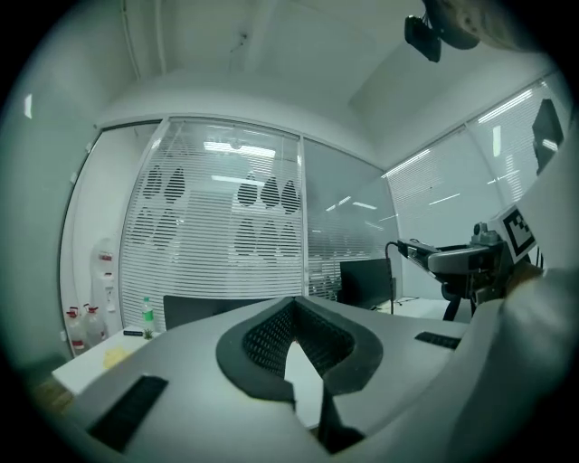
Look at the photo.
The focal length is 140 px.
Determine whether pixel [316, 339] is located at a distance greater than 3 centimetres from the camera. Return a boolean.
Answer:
True
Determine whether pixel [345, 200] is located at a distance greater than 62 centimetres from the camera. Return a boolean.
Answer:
True
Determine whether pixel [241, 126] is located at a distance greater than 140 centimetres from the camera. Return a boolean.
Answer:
False
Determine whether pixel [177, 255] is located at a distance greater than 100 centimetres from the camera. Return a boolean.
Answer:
False
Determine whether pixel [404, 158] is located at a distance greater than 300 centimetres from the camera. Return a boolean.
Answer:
False
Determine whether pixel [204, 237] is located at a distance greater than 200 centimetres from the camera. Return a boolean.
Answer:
False
